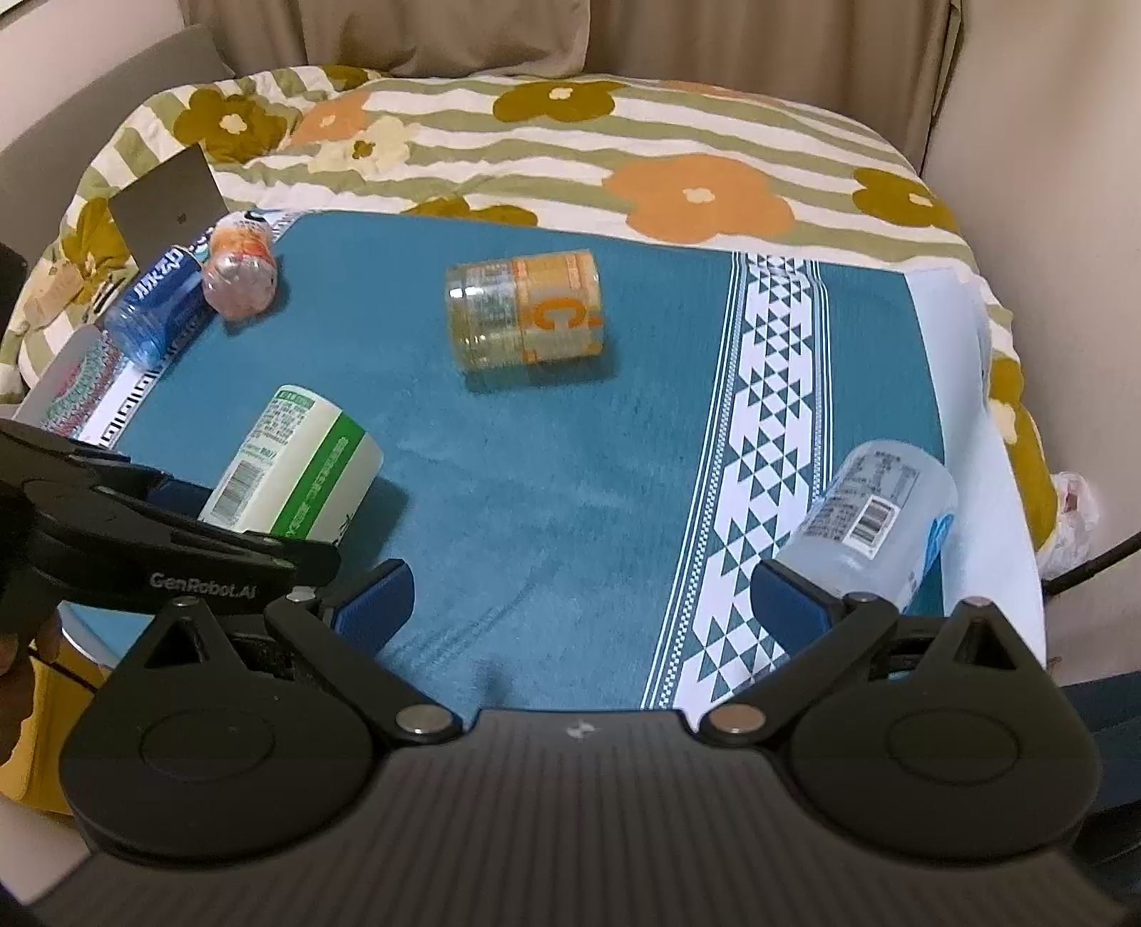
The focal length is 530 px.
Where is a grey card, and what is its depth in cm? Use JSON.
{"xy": [168, 200], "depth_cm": 61.3}
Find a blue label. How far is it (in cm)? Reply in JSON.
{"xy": [939, 538], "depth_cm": 17.7}
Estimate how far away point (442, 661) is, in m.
0.208
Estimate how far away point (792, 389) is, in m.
0.285
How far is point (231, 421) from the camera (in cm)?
28.6
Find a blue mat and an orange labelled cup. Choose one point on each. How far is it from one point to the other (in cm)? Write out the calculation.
Blue mat: at (543, 528), depth ~ 24.3 cm
Orange labelled cup: at (528, 318), depth ~ 25.7 cm
Difference across the image ~ 10.1 cm
Depth difference = 25.7 - 24.3 = 1.4 cm
Distance = sqrt(difference across the image**2 + depth difference**2) = sqrt(10.1**2 + 1.4**2) = 10.2 cm
